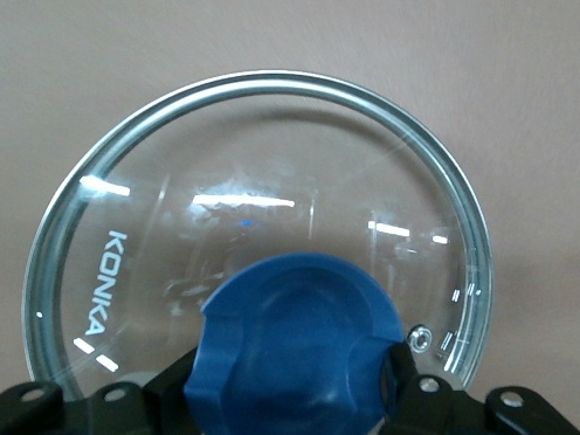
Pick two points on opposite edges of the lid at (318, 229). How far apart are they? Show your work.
Physical size ≈ 15.6 cm
Edges: (35, 238), (484, 225)
Size in the image = √((484 - 35)² + (238 - 225)²) = 449 px
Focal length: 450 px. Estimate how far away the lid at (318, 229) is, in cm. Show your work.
Depth = focal length · physical size / size in the image = 450 · 15.6 / 449 = 15.6 cm
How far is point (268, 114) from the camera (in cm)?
17.3
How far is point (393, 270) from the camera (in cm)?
17.6
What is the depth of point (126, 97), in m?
0.199
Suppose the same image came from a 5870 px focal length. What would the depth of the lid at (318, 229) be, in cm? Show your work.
Depth = focal length · physical size / size in the image = 5870 · 15.6 / 449 = 203.9 cm
